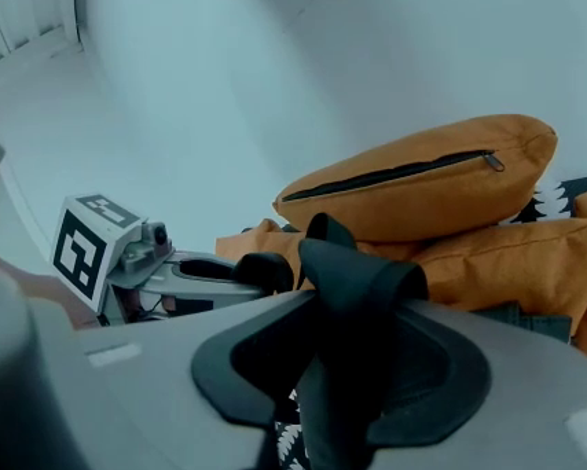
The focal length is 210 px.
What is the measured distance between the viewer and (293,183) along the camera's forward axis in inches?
13.32

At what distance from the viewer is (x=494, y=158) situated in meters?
0.098

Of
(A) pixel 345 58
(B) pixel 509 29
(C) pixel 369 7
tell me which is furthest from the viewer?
(A) pixel 345 58

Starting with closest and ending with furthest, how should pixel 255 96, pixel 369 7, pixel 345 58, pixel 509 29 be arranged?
pixel 509 29 < pixel 369 7 < pixel 345 58 < pixel 255 96

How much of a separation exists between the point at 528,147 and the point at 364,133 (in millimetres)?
246

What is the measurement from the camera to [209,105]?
50.4cm

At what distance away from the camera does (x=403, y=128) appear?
0.805 feet

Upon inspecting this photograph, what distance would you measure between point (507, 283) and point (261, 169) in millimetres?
551

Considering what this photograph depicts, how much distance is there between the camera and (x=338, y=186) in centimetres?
23.9

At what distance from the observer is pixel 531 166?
8.1 centimetres

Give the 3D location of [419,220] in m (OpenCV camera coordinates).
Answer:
(0.123, -0.011, 0.179)

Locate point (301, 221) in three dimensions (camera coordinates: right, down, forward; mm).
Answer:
(12, -20, 325)

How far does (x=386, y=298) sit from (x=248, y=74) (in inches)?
18.28

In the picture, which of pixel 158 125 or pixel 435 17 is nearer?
pixel 435 17

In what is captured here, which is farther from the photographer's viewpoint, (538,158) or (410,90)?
(410,90)

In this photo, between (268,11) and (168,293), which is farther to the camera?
(268,11)

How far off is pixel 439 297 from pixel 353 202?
13.2cm

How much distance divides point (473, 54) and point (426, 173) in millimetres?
174

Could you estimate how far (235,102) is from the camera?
0.433m

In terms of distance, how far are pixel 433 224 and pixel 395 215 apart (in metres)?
0.041

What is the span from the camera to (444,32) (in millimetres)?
123

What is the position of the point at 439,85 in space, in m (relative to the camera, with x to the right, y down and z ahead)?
(0.174, -0.184, 0.173)

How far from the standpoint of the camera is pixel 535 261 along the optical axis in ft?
0.307
